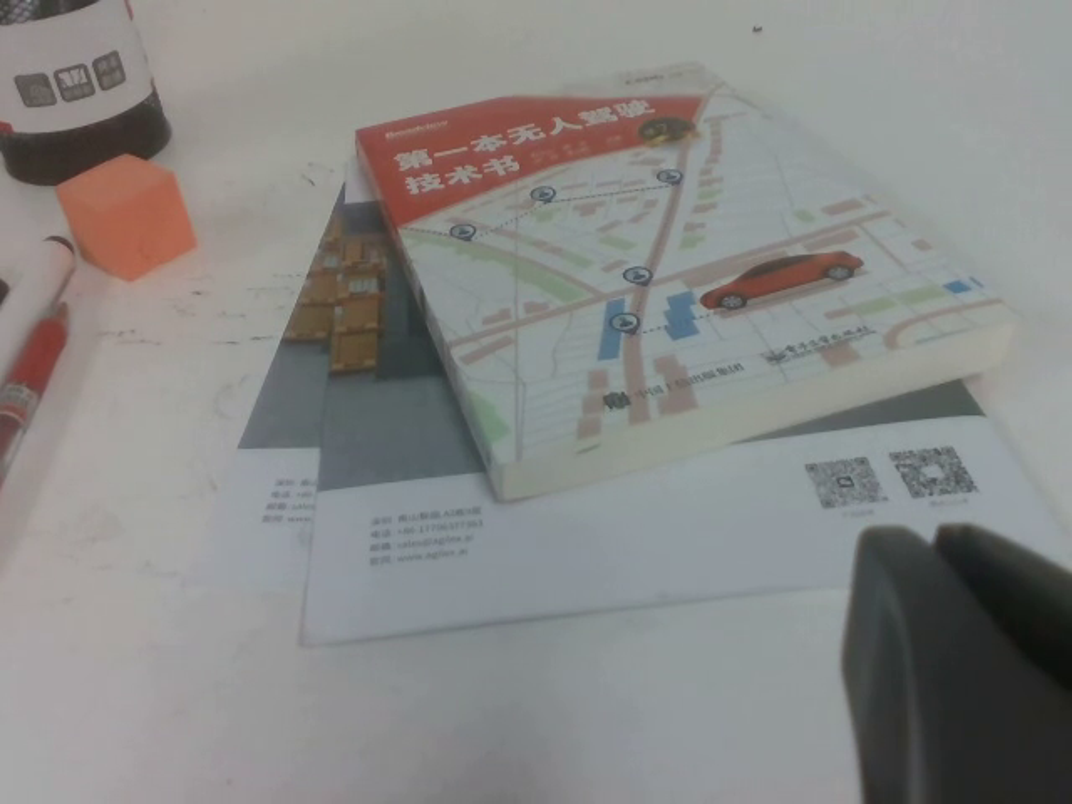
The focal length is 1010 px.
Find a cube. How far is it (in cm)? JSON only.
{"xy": [124, 208], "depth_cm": 41.6}
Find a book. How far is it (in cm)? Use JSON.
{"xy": [654, 277], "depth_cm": 38.2}
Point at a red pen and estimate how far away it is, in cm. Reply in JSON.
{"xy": [54, 339], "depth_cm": 39.1}
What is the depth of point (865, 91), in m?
0.58
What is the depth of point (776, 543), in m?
0.30
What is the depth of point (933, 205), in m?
0.47
